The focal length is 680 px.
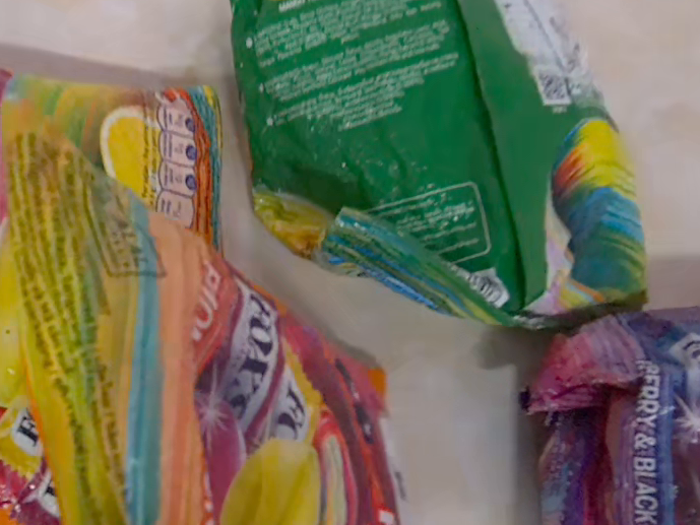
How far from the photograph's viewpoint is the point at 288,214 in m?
0.218

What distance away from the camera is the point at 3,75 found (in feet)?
0.562

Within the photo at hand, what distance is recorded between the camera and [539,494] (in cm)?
23.6

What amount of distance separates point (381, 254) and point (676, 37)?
18.8 centimetres

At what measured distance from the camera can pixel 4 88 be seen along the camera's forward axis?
16.9 cm

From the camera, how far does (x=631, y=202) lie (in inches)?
9.61

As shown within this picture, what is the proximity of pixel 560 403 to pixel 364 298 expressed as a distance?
64 millimetres

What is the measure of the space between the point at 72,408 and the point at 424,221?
0.479 feet

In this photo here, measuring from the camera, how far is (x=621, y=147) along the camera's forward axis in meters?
0.244

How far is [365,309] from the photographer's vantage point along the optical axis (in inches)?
9.06

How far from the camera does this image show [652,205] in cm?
28.8

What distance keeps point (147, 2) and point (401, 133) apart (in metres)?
0.094

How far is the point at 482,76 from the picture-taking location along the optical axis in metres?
0.217

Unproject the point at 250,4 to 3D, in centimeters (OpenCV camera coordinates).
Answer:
(-3.3, -7.3, 21.9)

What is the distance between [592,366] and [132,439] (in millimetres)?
173

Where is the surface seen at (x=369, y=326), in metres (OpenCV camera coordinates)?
(0.004, 0.020, 0.228)

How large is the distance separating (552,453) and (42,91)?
0.179m

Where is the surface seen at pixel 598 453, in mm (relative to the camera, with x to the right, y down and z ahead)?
(71, 54, 224)
